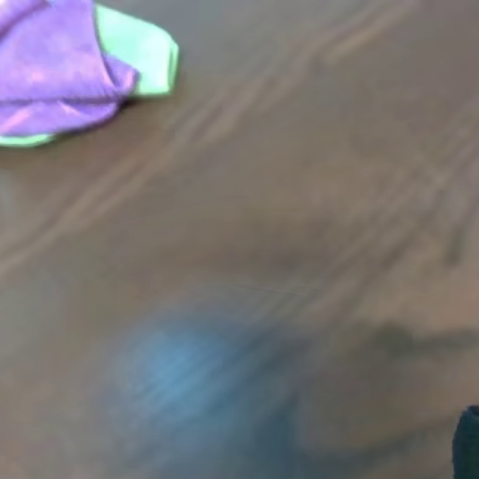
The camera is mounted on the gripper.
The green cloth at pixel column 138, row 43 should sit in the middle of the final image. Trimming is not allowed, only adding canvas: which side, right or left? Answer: left
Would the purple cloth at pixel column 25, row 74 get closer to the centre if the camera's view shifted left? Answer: yes
